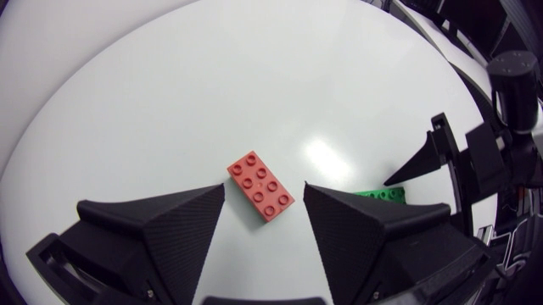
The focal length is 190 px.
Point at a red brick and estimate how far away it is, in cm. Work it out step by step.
Pixel: (260, 185)
Endpoints: (238, 159), (281, 212)
Apparent size = √((281 − 238)² + (212 − 159)²) = 68 px
Actual size ≈ 6.3 cm
Distance = focal length × actual size / apparent size = 190 × 6.3 / 68 = 17.6 cm
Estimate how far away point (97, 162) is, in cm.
19.4
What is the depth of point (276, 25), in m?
0.342
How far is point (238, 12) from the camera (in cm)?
36.7
